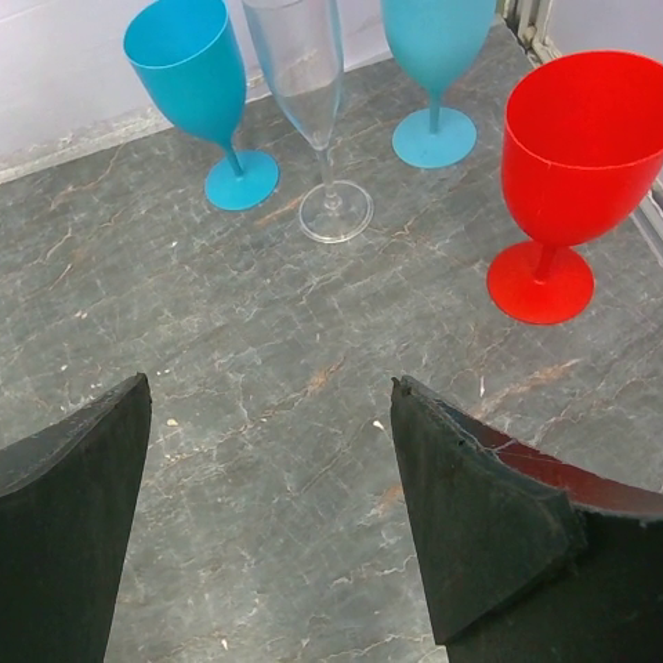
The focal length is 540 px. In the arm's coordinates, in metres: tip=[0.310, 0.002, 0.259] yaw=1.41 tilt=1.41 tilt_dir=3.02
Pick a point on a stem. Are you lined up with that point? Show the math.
Stem: pixel (332, 199)
Spot straight below the gripper: (359, 534)
Gap right in the image ≈ 0.001 m
Gap up in the image ≈ 0.282 m
Image right, in the arm's axes = (cos(yaw), sin(yaw)) = (cos(1.41), sin(1.41)) = (0.160, 0.987)
Image up, in the arm's axes = (-sin(yaw), cos(yaw)) = (-0.987, 0.160)
Move = gap right × image right + gap up × image up = 0.001 × (0.160, 0.987) + 0.282 × (-0.987, 0.160) = (-0.278, 0.046) m
Goal = tip + move = (0.310, 0.002) + (-0.278, 0.046) = (0.032, 0.048) m
Distance to move = √((-0.278)² + 0.046²) = 0.282 m
Lined up (within 0.02 m)? 0.282 ≥ 0.02, so no
